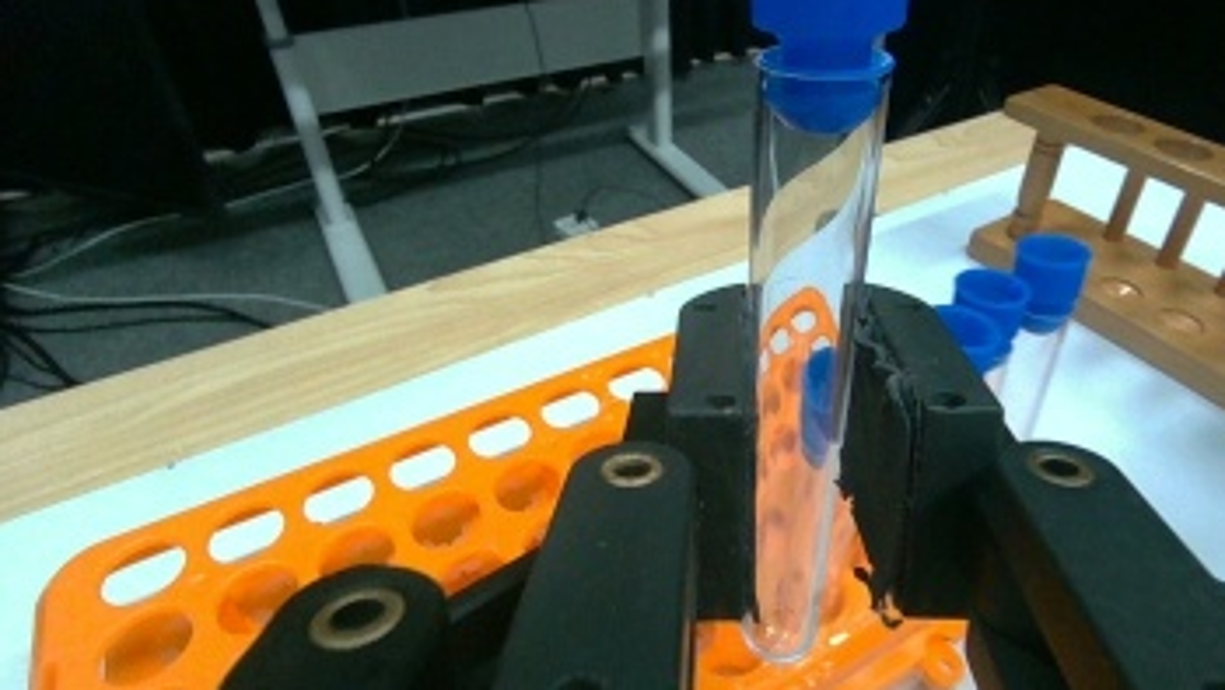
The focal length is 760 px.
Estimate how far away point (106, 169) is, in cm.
140.2
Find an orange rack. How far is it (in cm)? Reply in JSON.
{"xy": [432, 502], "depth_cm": 20.3}
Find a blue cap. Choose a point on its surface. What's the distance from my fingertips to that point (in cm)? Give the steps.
Where the fingertips would meet: at (792, 377), depth ≈ 11.4 cm
Blue cap: at (1055, 257), depth ≈ 17.2 cm
Ahead = object depth - fingertip depth = 17.2 - 11.4 = 5.8 cm
Right of the fingertips ≈ 6.4 cm
Down from the fingertips ≈ -2.3 cm
Total distance = √(ahead² + right² + down²) = √(5.8² + 6.4² + (-2.3)²) = 8.9 cm
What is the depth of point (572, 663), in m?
0.051
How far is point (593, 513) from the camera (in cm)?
6.5
